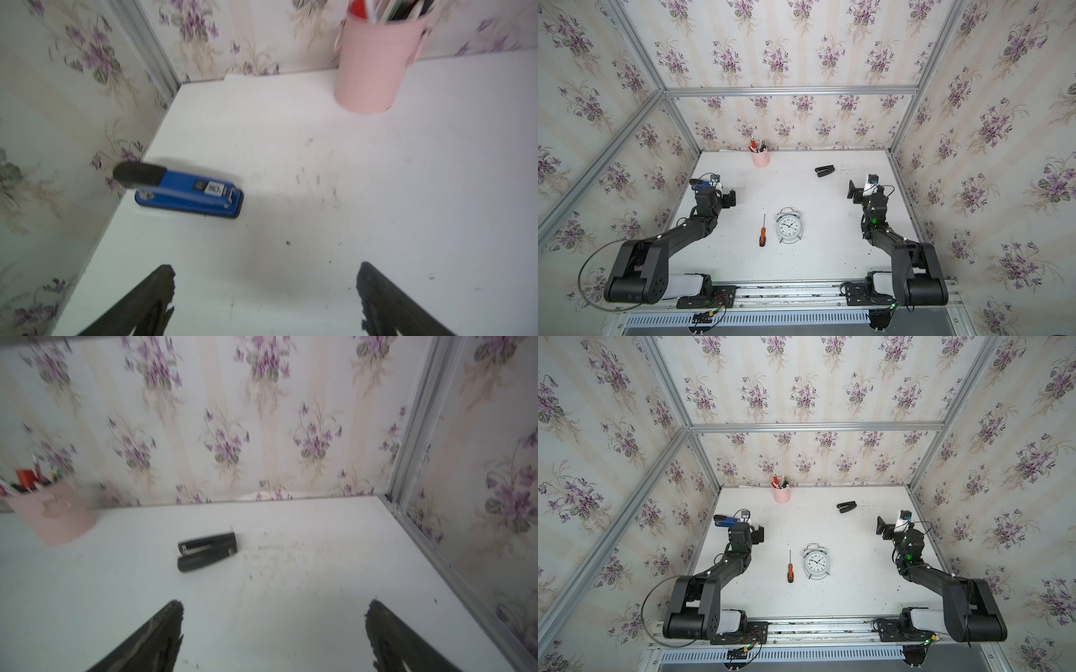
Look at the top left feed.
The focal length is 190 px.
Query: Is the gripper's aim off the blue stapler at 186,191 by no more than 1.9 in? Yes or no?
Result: No.
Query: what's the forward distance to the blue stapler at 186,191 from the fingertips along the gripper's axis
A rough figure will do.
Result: About 4 in.
